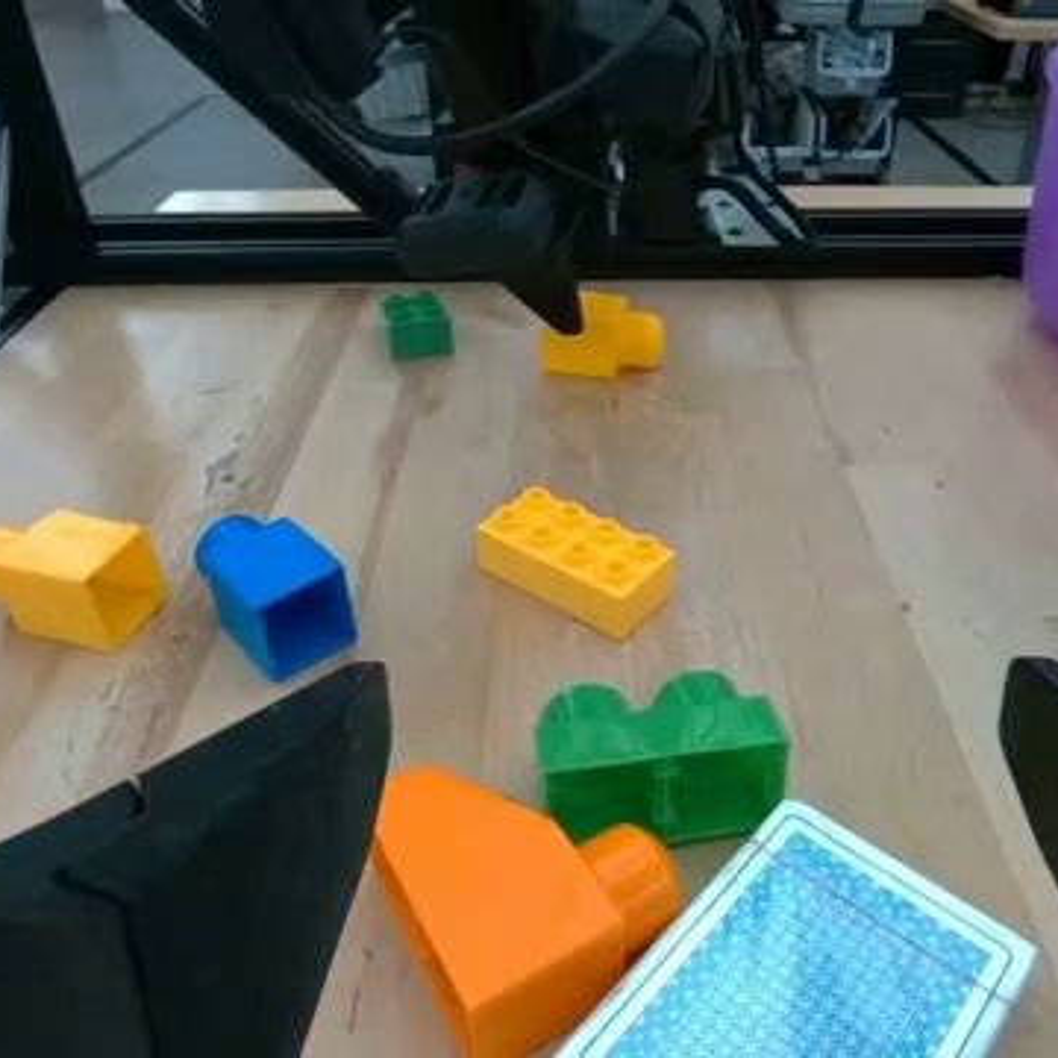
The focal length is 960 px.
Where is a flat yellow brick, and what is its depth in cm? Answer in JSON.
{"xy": [574, 553], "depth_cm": 32.2}
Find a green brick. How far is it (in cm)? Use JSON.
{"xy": [659, 753], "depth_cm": 23.8}
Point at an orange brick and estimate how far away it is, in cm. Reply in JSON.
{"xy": [495, 880], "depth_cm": 20.9}
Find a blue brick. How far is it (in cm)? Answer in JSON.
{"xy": [277, 589], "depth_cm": 28.9}
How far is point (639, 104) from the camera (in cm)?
35.7
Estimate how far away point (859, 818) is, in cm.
26.0
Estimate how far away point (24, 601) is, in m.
0.308
